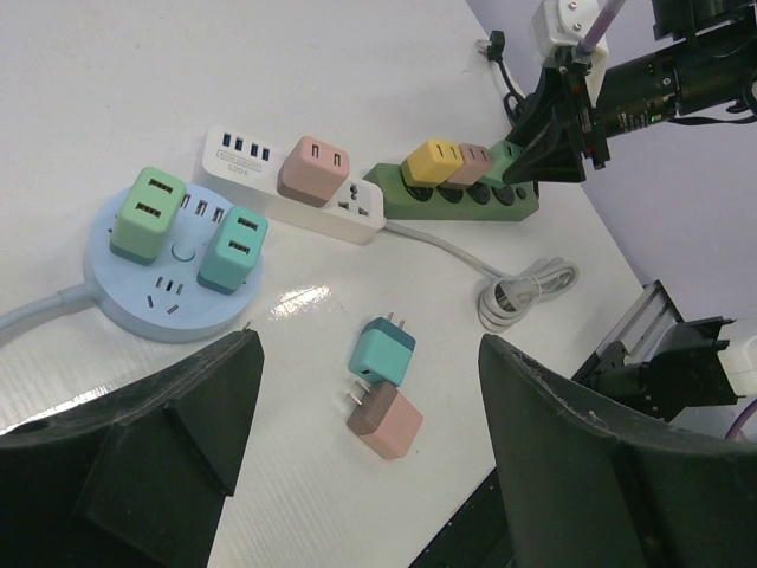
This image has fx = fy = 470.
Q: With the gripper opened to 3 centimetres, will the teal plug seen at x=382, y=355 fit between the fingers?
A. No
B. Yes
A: A
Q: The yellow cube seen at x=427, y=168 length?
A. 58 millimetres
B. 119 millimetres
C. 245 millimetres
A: A
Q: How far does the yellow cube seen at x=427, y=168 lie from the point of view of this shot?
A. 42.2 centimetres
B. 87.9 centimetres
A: A
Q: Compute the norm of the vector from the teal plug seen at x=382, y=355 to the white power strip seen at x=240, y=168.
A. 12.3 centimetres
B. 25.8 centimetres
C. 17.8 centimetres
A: C
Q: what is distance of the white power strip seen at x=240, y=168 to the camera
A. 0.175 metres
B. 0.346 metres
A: B
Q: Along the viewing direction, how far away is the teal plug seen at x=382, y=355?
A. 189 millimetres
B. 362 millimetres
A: B
